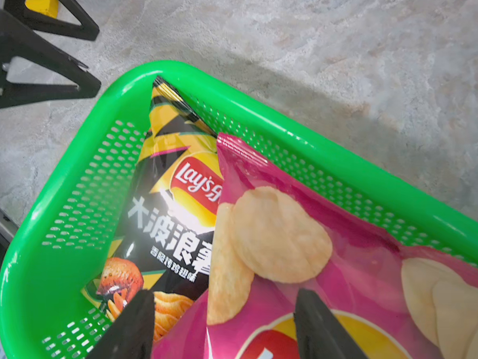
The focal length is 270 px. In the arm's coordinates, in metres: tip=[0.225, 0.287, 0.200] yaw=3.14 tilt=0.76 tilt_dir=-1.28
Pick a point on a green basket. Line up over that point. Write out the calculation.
Green basket: at (52, 327)
Spot straight below the gripper: (251, 276)
Gap right in the image ≈ -0.198 m
Gap up in the image ≈ -0.062 m
Image right, in the arm's axes = (cos(yaw), sin(yaw)) = (cos(3.14), sin(3.14)) = (-1.000, 0.002)
Image up, in the arm's axes = (-sin(yaw), cos(yaw)) = (-0.002, -1.000)
Move = gap right × image right + gap up × image up = -0.198 × (-1.000, 0.002) + (-0.062) × (-0.002, -1.000) = (0.198, 0.062) m
New position = tip + move = (0.225, 0.287) + (0.198, 0.062) = (0.423, 0.349) m
Length of the move = √(0.198² + 0.062²) = 0.207 m
Already lined up (within 0.02 m)? 0.207 ≥ 0.02, so no
